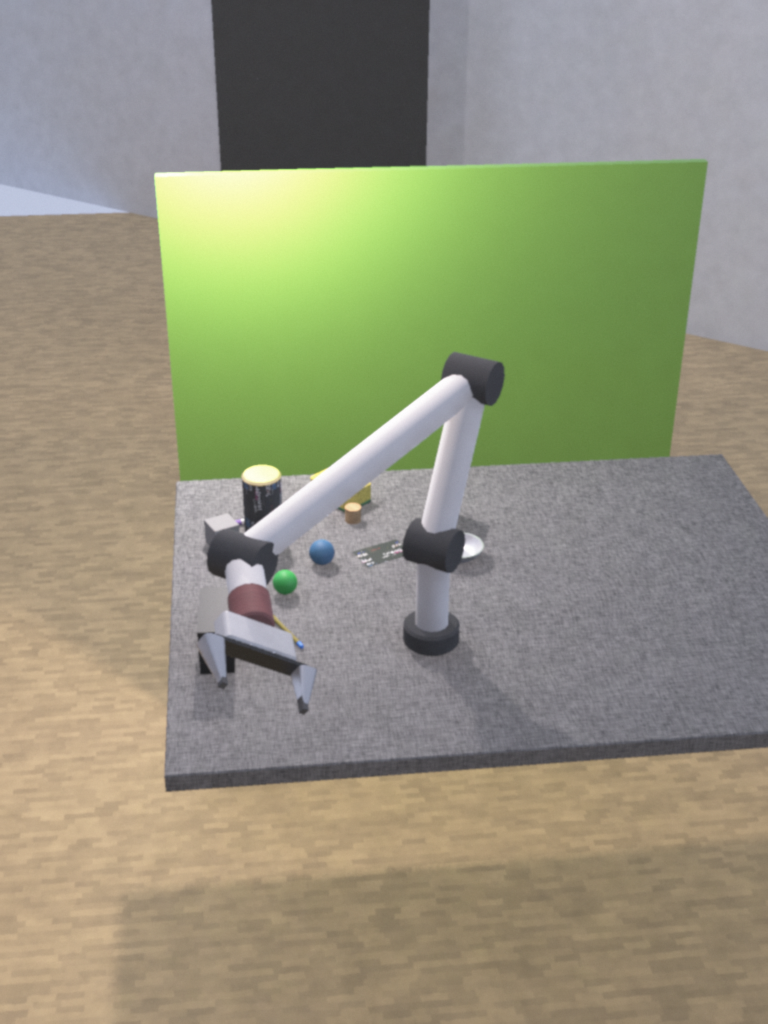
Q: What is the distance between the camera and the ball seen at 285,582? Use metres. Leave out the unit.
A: 2.10
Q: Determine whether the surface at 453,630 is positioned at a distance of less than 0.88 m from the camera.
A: no
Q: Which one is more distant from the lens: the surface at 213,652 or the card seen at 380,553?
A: card seen at 380,553
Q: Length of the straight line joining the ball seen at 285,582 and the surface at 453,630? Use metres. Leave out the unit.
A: 0.29
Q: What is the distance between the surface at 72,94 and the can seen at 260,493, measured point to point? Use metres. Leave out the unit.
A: 4.80
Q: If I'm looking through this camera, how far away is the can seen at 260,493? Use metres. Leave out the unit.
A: 2.20
